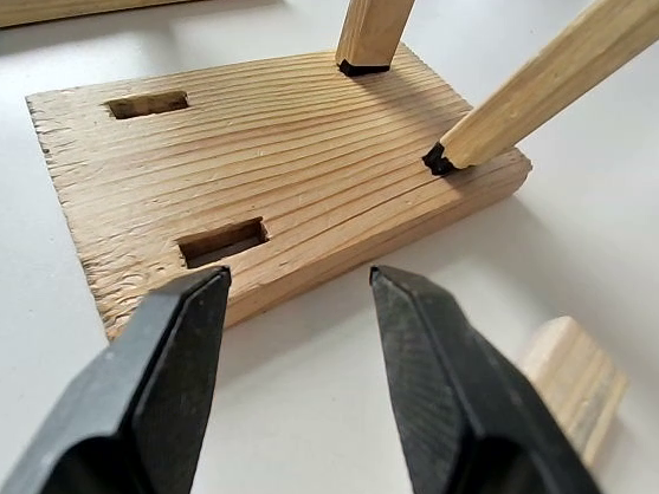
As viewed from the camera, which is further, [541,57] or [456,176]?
[456,176]

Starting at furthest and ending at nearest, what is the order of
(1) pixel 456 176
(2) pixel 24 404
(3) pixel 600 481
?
(1) pixel 456 176
(3) pixel 600 481
(2) pixel 24 404

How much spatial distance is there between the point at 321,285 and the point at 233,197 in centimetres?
5.6

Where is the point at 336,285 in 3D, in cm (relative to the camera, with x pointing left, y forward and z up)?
(-0.3, 17.0, -1.8)

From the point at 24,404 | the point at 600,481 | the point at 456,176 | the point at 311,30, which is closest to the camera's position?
the point at 24,404

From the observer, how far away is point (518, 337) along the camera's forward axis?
0.177m

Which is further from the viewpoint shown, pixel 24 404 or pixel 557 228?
pixel 557 228

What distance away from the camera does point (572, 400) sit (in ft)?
0.473

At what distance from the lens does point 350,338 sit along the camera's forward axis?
6.21 inches

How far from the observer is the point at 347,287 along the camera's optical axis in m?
0.171

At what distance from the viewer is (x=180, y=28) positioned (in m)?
0.248

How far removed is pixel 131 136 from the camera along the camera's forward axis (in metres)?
0.160

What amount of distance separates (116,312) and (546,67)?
7.18 inches

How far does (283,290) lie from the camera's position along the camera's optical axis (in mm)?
150

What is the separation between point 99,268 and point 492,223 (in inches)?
7.87

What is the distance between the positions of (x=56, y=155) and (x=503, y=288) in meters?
0.217

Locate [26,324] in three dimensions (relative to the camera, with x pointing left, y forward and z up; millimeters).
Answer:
(114, 130, -29)

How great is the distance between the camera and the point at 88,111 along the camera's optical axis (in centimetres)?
16.2

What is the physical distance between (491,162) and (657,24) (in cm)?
9.2

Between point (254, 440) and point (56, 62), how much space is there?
236 millimetres

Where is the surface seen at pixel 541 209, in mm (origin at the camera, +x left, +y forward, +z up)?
(-132, 231, 23)

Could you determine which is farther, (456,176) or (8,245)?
(456,176)

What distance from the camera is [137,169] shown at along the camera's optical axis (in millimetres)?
151
